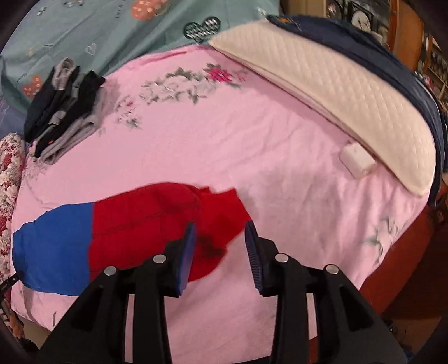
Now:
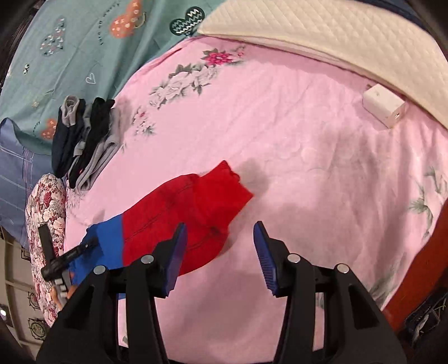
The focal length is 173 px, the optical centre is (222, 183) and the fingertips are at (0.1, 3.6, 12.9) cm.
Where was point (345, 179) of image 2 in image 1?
[315, 212]
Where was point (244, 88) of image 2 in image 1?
[238, 112]
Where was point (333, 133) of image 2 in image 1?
[310, 173]
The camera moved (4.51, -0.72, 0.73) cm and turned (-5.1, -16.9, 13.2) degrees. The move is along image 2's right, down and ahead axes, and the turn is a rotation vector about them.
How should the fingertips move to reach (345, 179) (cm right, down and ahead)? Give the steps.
Same point in image 1: (315, 212)
Lens distortion: too large to triangulate
Depth ≈ 14.0 cm
Right of the camera ≈ 12.2 cm
Down from the camera ≈ -0.4 cm
Offset = (right, down, depth) - fingertips = (12.2, -0.4, 14.0) - (0.1, 3.6, 12.9) = (12.1, -4.0, 1.1) cm
Between the fingers? no
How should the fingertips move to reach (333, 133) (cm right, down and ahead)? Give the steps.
Same point in image 1: (310, 173)
Lens distortion: too large to triangulate
Depth ≈ 16.7 cm
Right of the camera ≈ 13.1 cm
Down from the camera ≈ -5.9 cm
Offset = (right, down, depth) - fingertips = (13.1, -5.9, 16.7) - (0.1, 3.6, 12.9) = (13.0, -9.5, 3.8) cm
Between the fingers? no
